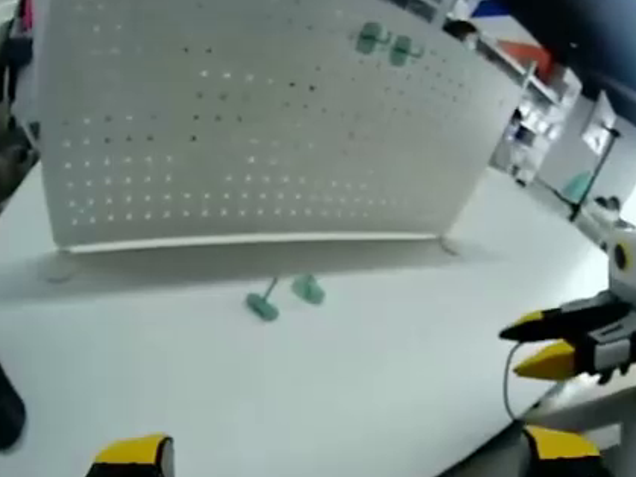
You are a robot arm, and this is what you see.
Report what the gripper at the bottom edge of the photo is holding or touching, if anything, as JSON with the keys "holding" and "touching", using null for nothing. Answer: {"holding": null, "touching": null}
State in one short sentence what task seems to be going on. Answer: A robot seems to be moving small green pieces between a white work surface and a perforated board.
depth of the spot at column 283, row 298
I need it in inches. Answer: 15.4 inches.
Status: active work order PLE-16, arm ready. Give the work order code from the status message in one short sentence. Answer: The active work order is PLE-16.
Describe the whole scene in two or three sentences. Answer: A pale board full of small holes stands on a white surface, with two green pieces attached near its top and two more lying in front of it. Yellow-tipped gripper fingers show at the bottom edge, and another yellow-and-black gripper reaches in from the right. The background is a blurry, cluttered room.
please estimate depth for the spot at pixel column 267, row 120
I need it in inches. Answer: 14.5 inches.
